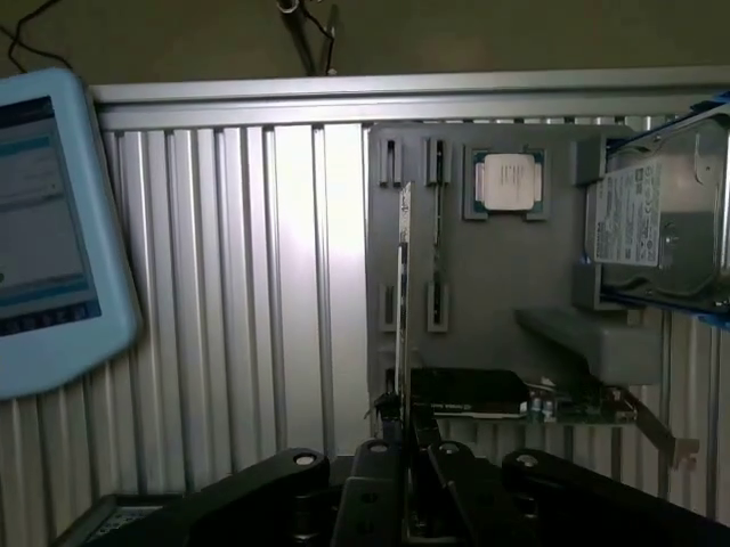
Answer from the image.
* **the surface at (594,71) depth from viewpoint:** 34.8 cm
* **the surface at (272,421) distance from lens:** 36.8 cm
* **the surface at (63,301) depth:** 32.7 cm
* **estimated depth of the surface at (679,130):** 23.8 cm
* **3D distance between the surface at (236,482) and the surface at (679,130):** 27.3 cm
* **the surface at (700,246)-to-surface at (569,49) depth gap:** 94.6 cm
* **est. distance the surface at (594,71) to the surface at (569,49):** 99.7 cm
